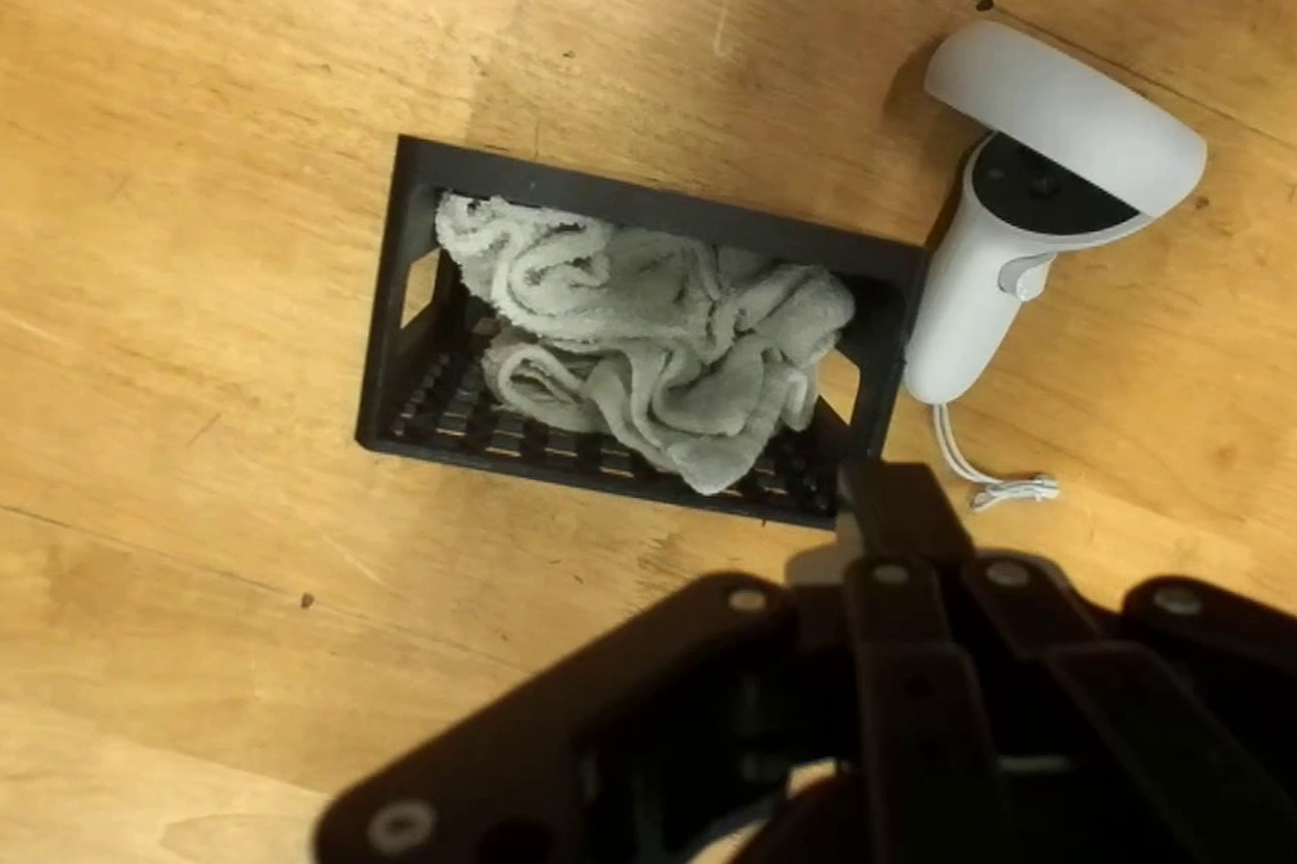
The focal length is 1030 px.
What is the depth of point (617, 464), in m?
0.280
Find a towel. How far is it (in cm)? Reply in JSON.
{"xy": [665, 340], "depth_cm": 30.0}
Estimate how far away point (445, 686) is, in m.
0.415
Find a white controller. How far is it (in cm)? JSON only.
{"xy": [1088, 162], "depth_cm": 30.3}
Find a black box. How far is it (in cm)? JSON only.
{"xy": [435, 417], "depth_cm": 28.2}
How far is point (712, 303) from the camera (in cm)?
30.8
